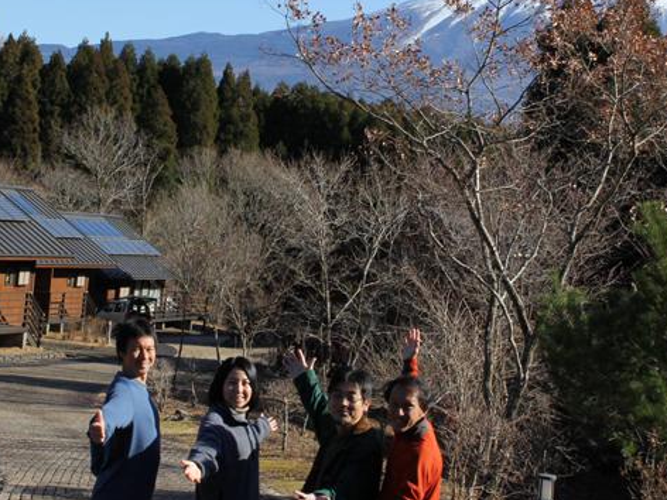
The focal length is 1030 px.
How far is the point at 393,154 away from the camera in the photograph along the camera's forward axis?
26.5 m

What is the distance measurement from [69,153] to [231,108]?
760 cm

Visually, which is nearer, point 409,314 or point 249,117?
point 409,314

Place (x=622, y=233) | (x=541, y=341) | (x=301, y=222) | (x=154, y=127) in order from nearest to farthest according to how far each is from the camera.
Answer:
1. (x=541, y=341)
2. (x=622, y=233)
3. (x=301, y=222)
4. (x=154, y=127)

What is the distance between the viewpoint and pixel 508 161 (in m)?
17.7

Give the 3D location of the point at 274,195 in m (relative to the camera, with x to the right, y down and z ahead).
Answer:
(-1.86, -1.72, 32.65)

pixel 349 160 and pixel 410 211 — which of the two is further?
pixel 349 160

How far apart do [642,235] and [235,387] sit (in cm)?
675

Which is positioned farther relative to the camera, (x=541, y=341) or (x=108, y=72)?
(x=108, y=72)

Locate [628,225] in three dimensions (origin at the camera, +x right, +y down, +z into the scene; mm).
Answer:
(5333, -451, 18798)

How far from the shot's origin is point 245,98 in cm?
4701

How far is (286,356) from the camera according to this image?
17.1 feet

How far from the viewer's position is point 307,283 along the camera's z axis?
78.4 ft

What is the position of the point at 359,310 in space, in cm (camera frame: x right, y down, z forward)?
(52, 120, 2084)

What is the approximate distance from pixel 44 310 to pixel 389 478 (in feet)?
91.4

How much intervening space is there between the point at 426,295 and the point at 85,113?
30.8 meters

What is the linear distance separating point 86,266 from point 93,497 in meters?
28.2

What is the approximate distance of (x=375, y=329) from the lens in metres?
20.5

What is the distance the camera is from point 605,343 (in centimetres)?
1035

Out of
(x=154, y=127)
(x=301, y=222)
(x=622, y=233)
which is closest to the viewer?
(x=622, y=233)

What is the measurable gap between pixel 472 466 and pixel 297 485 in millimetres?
2161

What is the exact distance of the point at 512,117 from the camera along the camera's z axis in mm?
15928

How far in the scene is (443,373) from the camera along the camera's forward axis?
500 inches
